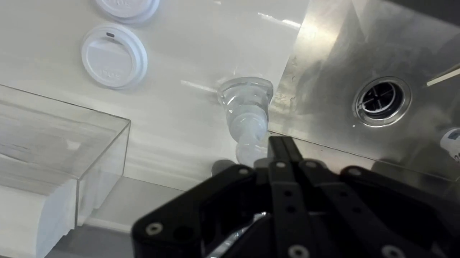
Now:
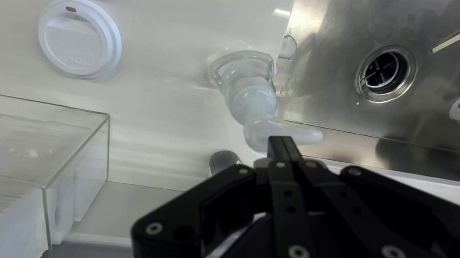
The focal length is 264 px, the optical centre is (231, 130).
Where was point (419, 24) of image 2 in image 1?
[415, 60]
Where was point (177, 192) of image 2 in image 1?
[181, 192]
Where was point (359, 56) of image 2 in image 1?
[357, 84]
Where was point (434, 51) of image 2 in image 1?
[428, 84]
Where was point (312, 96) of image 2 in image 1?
[312, 116]
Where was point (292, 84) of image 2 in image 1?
[294, 103]
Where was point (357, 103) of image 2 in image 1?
[353, 125]
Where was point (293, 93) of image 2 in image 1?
[294, 111]
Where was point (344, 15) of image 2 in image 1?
[346, 47]
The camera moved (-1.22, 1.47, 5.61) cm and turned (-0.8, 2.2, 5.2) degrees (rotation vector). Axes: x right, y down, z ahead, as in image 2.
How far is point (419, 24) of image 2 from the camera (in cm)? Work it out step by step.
Match in image 1: (415, 60)
Lens distortion: small
With the camera's turn undone = (415, 60) rotated by (0.8, -2.2, -5.2) degrees = (394, 42)
Shift in x = 394 - 419 = -25 px
Pixels from centre = 394 - 231 = 163 px
Depth = (focal length * move right - pixels from centre * move ahead) / shift = (264 * (-1.22) - 163 * 5.61) / (-25) = (-322.08 - 914.43) / (-25) = -1236.51 / (-25) = 49.5 cm
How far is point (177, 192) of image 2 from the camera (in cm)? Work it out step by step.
Match in image 1: (181, 192)
Lens distortion: small
With the camera's turn undone = (181, 192) rotated by (0.8, -2.2, -5.2) degrees = (176, 193)
Shift in x = 176 - 177 = -1 px, too small to triangulate
Depth ~ 42.2 cm
